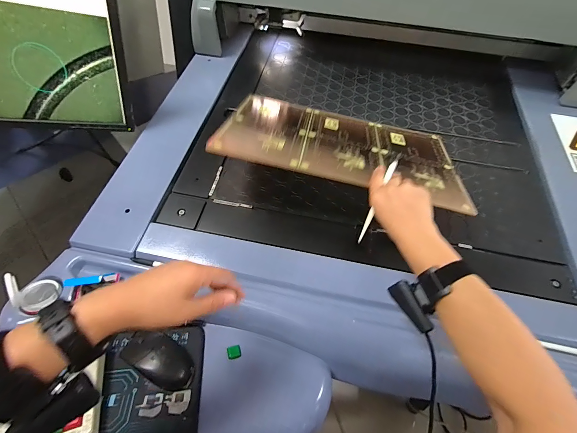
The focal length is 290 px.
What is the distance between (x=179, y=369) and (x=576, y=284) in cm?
67.3

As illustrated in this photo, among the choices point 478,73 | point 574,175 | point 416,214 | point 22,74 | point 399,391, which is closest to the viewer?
point 416,214

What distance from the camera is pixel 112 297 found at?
268mm

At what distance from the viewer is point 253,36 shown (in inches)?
35.60

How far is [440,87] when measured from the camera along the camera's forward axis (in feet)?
2.573

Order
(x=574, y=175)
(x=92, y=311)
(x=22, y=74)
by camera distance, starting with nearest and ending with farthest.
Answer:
(x=92, y=311)
(x=22, y=74)
(x=574, y=175)

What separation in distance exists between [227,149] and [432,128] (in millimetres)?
519

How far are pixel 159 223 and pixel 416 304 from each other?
45.6 centimetres

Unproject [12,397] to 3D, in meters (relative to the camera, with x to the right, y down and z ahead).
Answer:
(-0.210, 0.138, 0.220)

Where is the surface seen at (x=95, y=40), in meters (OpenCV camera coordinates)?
(-0.371, -0.339, 0.555)

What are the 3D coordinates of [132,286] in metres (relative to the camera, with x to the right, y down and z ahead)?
(-0.151, 0.068, 0.280)

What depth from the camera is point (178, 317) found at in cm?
28.8

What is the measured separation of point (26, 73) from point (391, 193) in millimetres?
705

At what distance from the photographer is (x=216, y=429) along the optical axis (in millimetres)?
388

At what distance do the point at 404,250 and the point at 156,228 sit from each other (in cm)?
43.2

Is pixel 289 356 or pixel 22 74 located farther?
pixel 22 74

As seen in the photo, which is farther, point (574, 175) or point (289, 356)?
point (574, 175)

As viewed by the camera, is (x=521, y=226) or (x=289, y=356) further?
(x=521, y=226)

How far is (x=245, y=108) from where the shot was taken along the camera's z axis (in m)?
0.625

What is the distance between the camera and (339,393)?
110.5 centimetres

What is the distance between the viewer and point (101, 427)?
0.368 metres

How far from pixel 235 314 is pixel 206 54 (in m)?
0.745

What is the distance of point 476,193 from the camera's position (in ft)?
1.975
